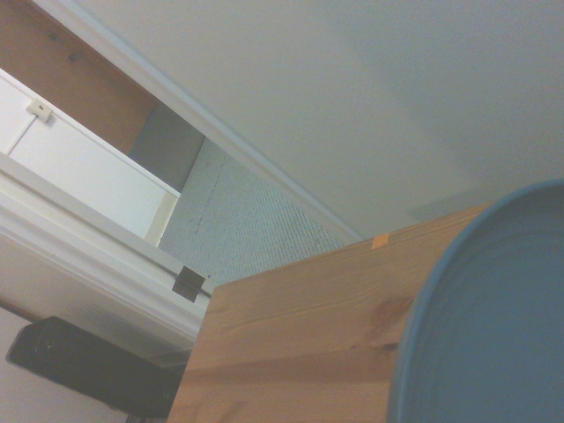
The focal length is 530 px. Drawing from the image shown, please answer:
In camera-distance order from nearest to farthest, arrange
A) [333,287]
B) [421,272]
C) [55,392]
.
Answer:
[421,272] < [333,287] < [55,392]

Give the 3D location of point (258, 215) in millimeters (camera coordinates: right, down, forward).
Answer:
(-108, -14, 2749)

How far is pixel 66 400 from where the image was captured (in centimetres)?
217.7

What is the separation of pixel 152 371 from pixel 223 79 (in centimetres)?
157.2

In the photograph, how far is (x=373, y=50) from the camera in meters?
0.764

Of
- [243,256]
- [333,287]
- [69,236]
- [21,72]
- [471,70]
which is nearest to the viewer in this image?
[333,287]

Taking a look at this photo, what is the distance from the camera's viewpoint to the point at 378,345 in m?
0.509

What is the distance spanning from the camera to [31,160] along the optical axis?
339.2cm

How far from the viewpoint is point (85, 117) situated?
5.691 metres

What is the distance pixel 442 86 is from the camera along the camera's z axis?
784 millimetres

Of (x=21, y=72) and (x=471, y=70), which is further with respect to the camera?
(x=21, y=72)

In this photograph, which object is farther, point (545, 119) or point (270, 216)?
point (270, 216)

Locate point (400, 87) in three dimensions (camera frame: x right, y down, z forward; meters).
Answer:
(0.182, -0.197, 0.807)

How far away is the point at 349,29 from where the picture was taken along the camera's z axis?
29.41 inches

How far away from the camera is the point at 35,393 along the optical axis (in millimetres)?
2105

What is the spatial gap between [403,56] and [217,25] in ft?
0.914

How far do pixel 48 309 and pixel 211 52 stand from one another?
5.413 ft

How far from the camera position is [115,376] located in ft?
6.645

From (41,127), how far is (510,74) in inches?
133.26

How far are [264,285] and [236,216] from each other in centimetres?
225.1

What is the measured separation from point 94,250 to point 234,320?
1.267 metres

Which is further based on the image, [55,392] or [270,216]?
[270,216]

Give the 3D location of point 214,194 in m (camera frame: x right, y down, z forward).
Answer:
(-0.420, -0.154, 3.435)
